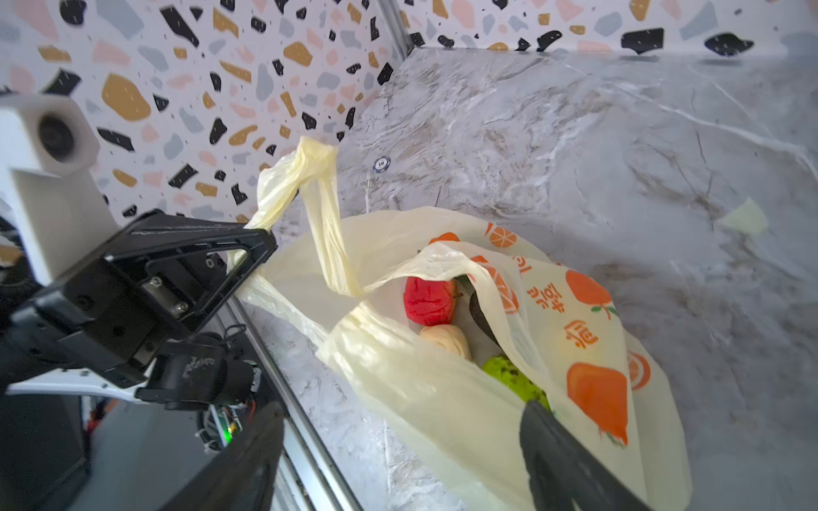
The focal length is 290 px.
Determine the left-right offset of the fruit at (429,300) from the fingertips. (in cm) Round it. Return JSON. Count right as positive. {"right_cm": 3}
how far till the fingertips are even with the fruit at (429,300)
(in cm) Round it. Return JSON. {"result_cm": 22}
